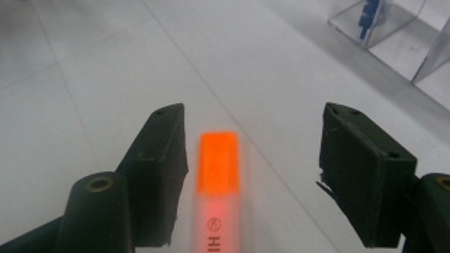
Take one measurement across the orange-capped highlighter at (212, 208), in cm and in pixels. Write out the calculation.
True size ≈ 2.3 cm
Opposite edges: (196, 208), (238, 208)
Apparent size = 238 − 196 = 42 px
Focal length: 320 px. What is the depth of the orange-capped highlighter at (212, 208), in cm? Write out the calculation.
Distance from the camera = focal length × true size ÷ apparent size = 320 × 2.3 ÷ 42 = 17.5 cm
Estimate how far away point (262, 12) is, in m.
0.274
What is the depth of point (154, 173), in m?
0.069
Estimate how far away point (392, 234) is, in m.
0.074
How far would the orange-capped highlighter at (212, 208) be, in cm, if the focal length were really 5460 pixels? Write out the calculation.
Distance from the camera = focal length × true size ÷ apparent size = 5460 × 2.3 ÷ 42 = 299.0 cm
